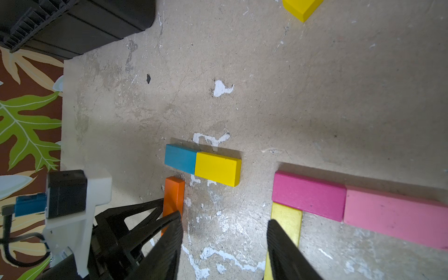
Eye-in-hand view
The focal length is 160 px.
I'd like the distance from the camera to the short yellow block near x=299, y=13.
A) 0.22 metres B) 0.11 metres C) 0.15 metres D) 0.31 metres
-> C
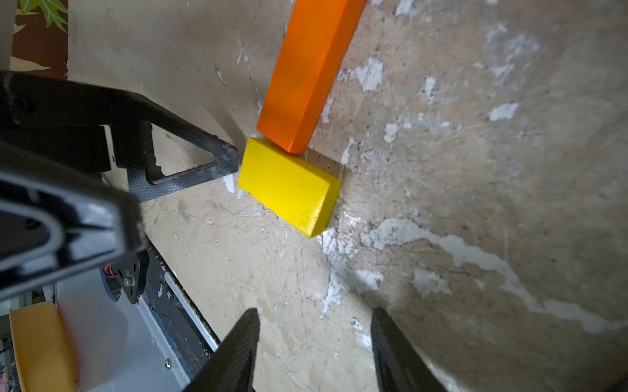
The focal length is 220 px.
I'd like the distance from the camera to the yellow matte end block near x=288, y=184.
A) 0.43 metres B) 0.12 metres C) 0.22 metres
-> B
